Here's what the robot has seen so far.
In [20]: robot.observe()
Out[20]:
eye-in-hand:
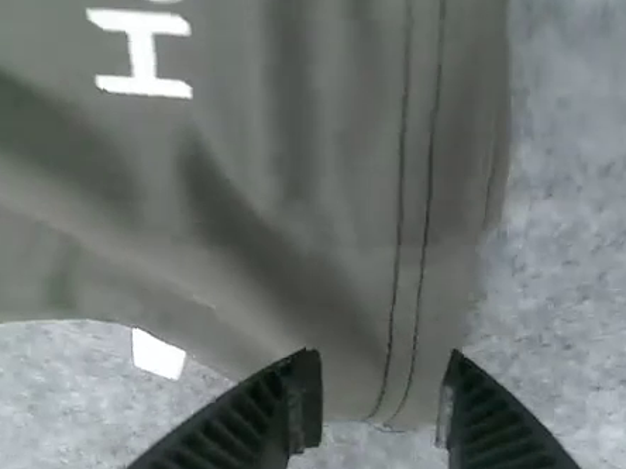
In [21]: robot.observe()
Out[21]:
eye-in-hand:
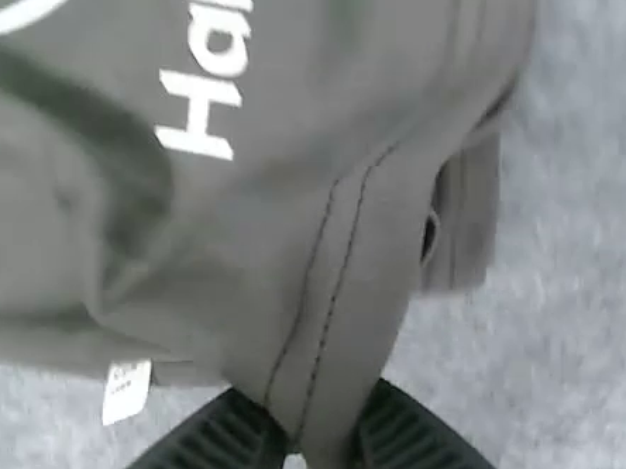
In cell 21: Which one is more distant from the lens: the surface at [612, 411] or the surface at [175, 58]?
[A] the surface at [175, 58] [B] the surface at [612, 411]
[B]
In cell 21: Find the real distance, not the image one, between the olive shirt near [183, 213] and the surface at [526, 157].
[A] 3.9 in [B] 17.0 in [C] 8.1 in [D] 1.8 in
[A]
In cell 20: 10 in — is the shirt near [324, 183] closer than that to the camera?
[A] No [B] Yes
[B]
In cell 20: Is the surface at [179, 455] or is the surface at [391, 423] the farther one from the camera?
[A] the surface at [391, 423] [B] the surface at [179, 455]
[A]
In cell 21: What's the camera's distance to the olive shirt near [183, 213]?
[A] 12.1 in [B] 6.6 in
[B]
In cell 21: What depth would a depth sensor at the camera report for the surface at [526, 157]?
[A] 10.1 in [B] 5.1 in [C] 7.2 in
[C]
